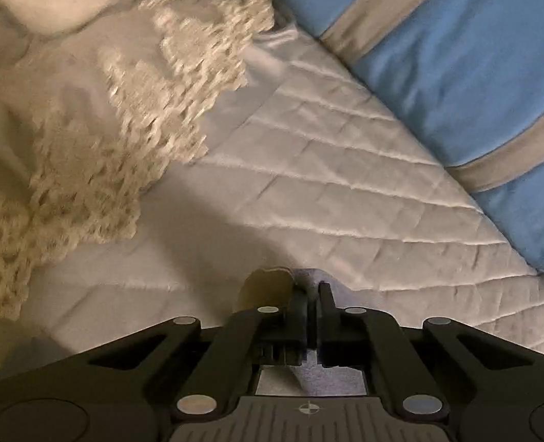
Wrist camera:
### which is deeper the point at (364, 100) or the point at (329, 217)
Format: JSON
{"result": "point at (364, 100)"}

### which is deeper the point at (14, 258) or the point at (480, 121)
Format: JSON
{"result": "point at (480, 121)"}

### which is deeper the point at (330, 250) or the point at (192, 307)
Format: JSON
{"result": "point at (330, 250)"}

